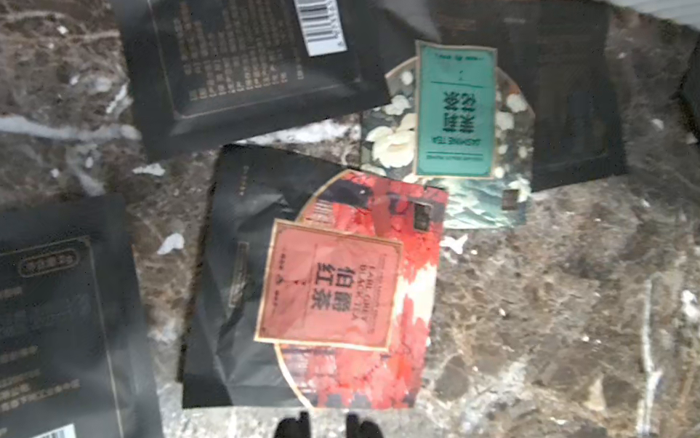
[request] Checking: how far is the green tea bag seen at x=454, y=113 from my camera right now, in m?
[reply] 0.190
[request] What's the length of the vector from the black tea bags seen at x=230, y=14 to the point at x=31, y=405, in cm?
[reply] 12.0
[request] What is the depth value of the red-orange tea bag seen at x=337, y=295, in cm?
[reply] 17.4
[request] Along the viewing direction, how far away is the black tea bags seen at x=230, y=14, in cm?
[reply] 15.3
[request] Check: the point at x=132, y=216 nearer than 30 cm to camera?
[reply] Yes.
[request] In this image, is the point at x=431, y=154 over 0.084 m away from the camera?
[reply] Yes.
